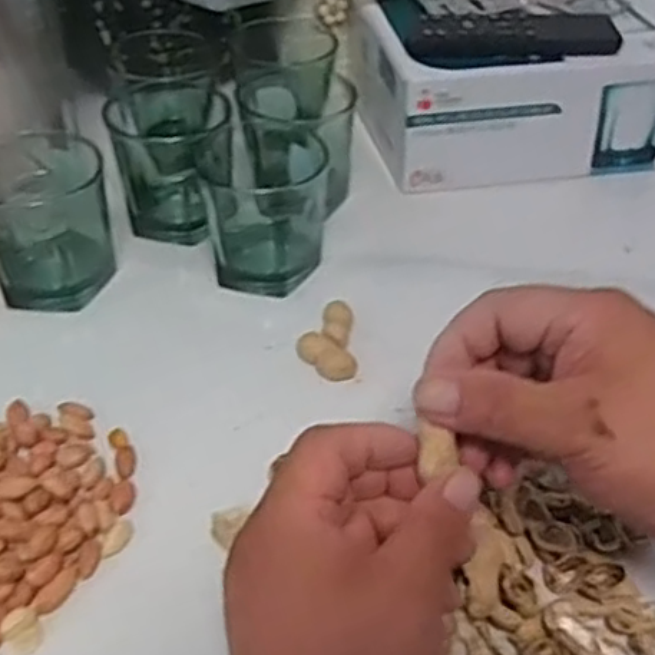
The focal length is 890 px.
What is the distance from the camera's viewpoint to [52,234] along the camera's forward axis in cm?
51.9

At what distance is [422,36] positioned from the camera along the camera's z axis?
1.909 ft

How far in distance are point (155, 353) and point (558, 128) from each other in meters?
0.318

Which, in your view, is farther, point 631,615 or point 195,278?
point 195,278

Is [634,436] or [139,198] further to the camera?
[139,198]

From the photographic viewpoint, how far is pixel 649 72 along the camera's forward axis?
1.965ft

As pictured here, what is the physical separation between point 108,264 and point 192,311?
0.061m

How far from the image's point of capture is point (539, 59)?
0.587 metres

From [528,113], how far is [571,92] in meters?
0.033

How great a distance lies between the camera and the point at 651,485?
0.284m

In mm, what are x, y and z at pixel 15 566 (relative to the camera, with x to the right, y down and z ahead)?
(-129, 99, 378)

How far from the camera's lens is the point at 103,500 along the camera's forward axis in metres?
0.410

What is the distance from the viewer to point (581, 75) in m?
0.594

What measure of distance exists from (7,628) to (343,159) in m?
0.355

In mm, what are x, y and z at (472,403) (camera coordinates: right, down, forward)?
(51, 26, 308)

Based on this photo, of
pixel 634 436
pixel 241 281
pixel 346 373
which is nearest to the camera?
pixel 634 436

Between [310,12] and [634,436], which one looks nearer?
[634,436]

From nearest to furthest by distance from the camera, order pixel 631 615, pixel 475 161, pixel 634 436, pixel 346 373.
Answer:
pixel 634 436 < pixel 631 615 < pixel 346 373 < pixel 475 161

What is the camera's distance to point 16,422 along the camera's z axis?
447mm

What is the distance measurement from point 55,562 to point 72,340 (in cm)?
19.1

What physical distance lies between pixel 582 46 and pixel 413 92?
0.122 meters

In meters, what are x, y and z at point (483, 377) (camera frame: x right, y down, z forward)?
(0.055, 0.018, 0.311)

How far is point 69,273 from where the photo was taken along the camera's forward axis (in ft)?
1.731
